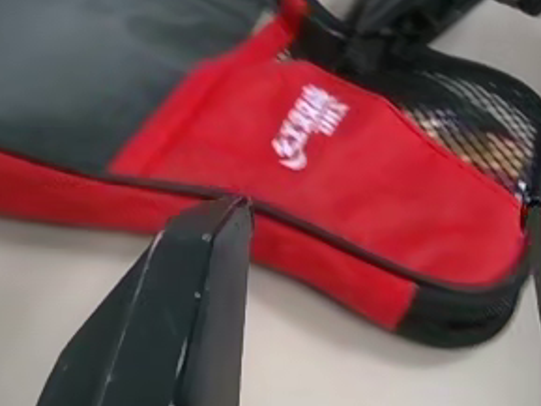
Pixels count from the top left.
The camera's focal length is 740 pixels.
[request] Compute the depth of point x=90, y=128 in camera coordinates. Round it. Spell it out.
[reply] Twenty-three centimetres.
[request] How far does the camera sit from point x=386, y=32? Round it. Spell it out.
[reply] Twenty-seven centimetres.
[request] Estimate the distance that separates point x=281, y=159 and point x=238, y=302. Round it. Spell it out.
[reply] Fifteen centimetres.
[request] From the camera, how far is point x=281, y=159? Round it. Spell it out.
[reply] Twenty-four centimetres.
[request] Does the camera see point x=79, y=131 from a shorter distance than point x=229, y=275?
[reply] No.
